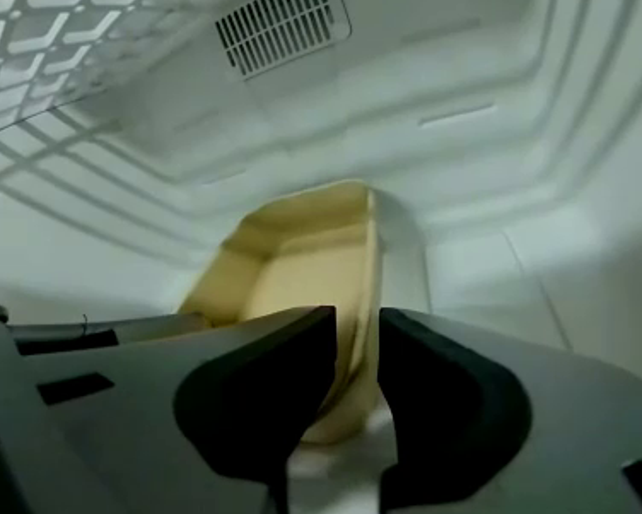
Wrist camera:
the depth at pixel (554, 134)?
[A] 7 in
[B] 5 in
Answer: B
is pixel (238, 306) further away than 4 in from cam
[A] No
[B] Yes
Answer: B
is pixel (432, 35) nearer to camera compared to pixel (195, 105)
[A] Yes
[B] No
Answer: A
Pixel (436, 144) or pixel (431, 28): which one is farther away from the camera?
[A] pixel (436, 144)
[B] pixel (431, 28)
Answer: A
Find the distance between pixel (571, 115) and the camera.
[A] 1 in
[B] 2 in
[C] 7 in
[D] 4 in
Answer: D
